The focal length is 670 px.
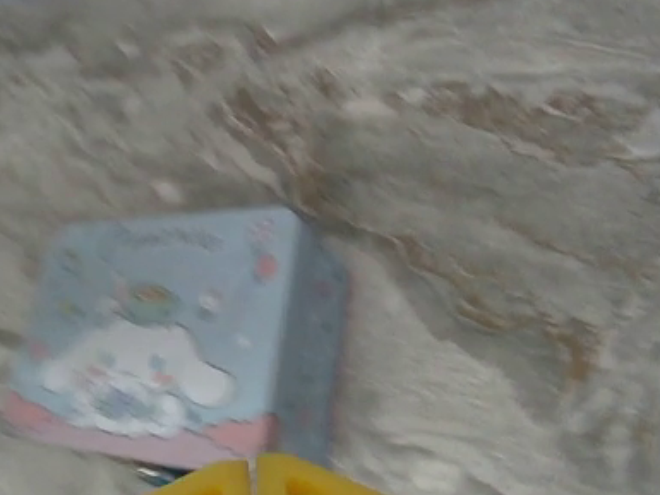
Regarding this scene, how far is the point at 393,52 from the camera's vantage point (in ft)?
1.454

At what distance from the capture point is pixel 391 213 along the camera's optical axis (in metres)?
0.395

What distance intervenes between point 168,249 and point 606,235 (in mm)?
219

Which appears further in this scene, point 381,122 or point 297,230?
point 381,122

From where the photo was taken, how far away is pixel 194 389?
1.020 feet

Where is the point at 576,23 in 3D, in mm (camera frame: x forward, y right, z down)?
(397, 139, -128)

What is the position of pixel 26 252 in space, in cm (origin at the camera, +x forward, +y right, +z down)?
(52.1, -24.7, 0.4)

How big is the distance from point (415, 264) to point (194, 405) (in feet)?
0.472

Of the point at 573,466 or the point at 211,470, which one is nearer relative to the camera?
the point at 211,470

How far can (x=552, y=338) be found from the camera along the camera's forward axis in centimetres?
33.1

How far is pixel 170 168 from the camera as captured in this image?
489 millimetres

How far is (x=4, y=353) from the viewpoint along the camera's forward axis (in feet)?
1.591

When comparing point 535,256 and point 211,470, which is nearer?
point 211,470

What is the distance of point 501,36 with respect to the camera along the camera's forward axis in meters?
0.413

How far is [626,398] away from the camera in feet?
1.013

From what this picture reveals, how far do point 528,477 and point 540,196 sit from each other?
0.140 meters

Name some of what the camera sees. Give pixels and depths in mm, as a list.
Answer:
- tin [184, 341]: 324 mm

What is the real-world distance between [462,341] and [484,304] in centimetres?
2.2
